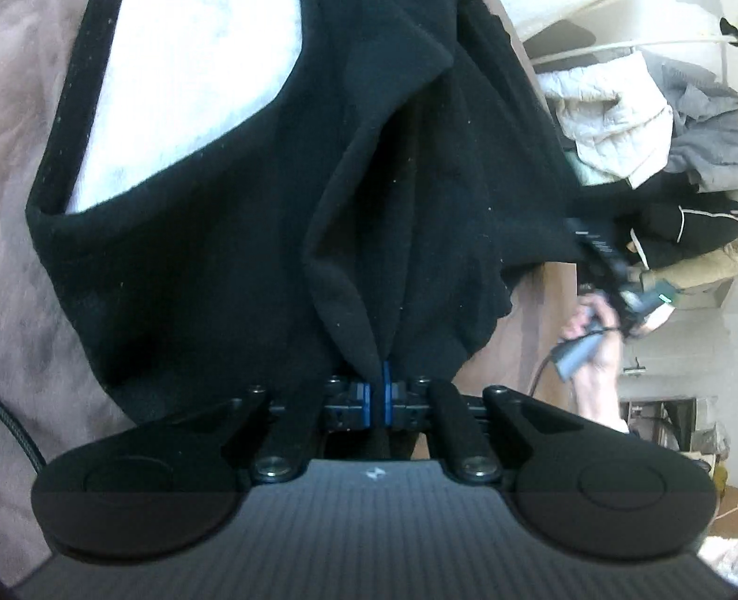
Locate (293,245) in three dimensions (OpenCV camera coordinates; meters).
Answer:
(-0.031, -0.022, 0.140)

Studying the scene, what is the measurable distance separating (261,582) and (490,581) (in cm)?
3.4

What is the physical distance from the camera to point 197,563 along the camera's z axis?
3.9 centimetres

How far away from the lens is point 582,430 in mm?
70

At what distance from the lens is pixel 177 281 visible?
0.348 feet

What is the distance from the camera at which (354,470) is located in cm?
6.4

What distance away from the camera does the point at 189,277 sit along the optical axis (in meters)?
0.11

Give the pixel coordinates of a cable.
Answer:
[17, 430]

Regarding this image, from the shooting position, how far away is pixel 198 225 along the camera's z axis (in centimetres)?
11.1

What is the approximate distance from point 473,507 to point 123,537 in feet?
0.21

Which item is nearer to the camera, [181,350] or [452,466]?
[452,466]

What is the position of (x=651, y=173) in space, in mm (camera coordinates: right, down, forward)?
(1050, -472, 936)

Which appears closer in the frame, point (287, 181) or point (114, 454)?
point (114, 454)

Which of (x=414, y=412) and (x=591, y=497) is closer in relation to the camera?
(x=591, y=497)

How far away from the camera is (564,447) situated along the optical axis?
6.5 centimetres

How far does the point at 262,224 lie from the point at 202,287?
3.4 centimetres

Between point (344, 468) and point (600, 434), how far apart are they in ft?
0.20

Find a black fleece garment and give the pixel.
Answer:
(257, 218)

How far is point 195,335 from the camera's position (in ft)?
0.36
